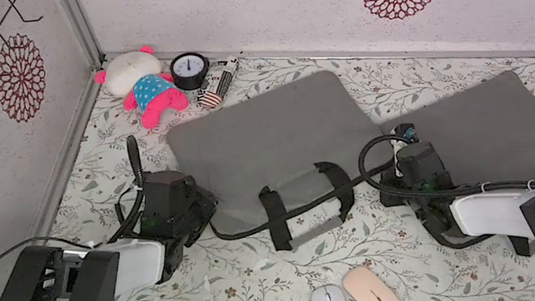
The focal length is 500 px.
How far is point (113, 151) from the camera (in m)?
1.06
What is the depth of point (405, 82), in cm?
119.5
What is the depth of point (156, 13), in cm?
117.7
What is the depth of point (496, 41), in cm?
126.6
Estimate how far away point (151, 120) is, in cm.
108.7
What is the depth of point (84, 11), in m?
1.17
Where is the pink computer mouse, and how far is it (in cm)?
(369, 292), 85.0 cm
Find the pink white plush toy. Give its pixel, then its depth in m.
(140, 76), 1.107 m
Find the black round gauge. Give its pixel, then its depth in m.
(189, 72), 1.169 m
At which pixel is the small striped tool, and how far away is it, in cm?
(218, 86), 113.0 cm
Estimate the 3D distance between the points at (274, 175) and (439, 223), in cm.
35.5
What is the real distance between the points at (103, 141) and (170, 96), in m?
0.17
